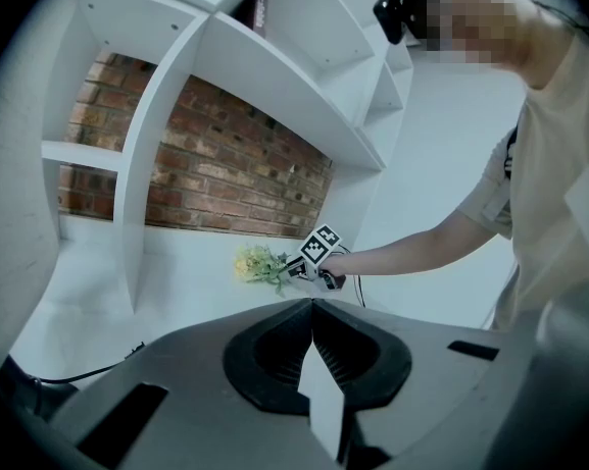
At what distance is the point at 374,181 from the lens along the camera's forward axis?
57.5 centimetres

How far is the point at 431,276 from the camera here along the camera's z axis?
0.575 metres

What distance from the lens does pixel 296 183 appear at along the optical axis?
2.235 ft

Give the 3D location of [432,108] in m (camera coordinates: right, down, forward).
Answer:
(0.778, -0.721, 0.514)

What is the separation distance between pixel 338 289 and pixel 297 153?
557 millimetres

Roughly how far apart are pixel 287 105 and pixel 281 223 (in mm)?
493

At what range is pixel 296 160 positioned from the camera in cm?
63.0

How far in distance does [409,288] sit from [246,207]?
2.791 feet

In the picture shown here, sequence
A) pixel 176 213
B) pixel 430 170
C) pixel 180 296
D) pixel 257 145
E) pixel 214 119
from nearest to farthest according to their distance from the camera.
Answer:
1. pixel 180 296
2. pixel 214 119
3. pixel 176 213
4. pixel 257 145
5. pixel 430 170

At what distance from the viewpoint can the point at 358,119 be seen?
13.12 inches

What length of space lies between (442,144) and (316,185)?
2.377 ft

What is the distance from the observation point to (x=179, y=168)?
38.9 centimetres

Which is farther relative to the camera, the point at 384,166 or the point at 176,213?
the point at 384,166

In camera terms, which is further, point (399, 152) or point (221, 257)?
point (399, 152)

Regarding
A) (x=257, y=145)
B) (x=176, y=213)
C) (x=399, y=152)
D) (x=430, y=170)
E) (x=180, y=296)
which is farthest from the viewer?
(x=399, y=152)

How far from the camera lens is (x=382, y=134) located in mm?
527

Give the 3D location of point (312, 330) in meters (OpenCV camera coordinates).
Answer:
(0.013, 0.072, 0.106)

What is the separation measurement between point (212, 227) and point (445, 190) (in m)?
1.045

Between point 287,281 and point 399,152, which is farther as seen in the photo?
point 399,152

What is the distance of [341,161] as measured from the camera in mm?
643

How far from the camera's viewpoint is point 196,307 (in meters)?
0.290

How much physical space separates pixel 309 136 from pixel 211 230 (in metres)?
0.497

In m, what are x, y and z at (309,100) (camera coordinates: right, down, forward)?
(0.030, -0.307, 0.279)
